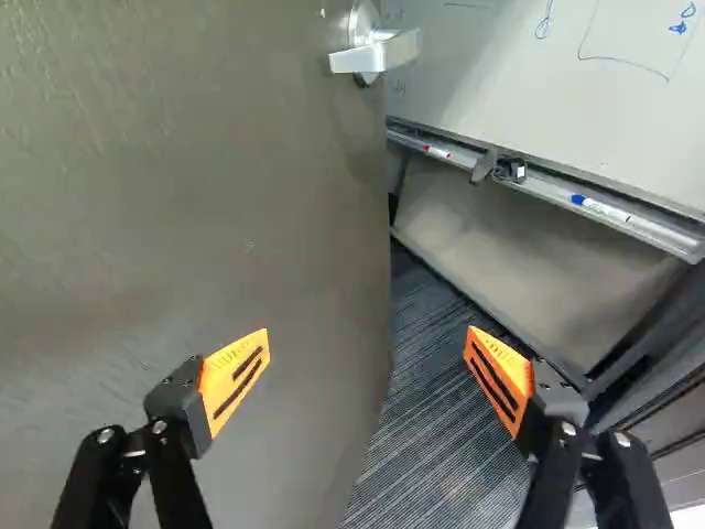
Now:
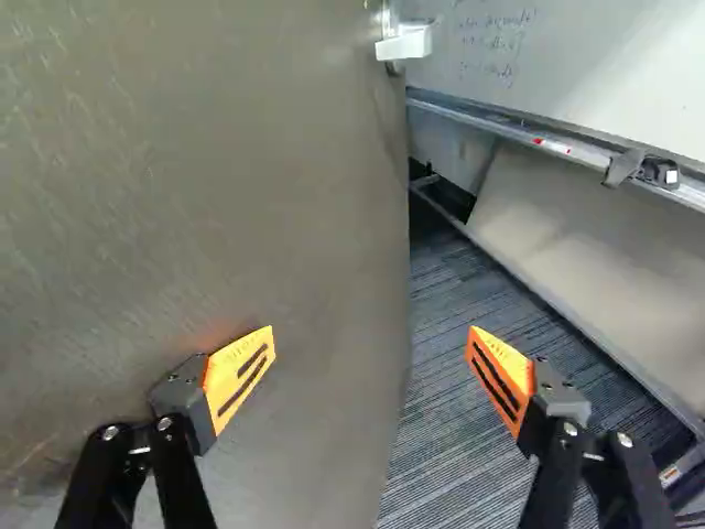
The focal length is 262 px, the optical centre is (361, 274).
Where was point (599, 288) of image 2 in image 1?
[496, 271]
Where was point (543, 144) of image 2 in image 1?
[430, 151]
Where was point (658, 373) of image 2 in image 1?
[546, 338]
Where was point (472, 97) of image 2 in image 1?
hidden
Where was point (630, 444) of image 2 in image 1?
on the gripper
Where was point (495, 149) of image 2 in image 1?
[407, 157]
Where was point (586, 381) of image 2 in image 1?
hidden
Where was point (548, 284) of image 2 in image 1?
[459, 273]
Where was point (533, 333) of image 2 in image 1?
[450, 317]
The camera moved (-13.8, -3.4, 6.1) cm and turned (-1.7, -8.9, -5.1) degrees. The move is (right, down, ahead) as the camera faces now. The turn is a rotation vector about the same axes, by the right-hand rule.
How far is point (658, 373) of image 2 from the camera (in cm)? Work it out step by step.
In image 1: (546, 338)
Lens distortion: too large to triangulate
Depth: about 82.2 cm
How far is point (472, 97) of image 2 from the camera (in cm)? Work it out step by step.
In image 1: hidden, so can't triangulate
Depth: about 106.1 cm
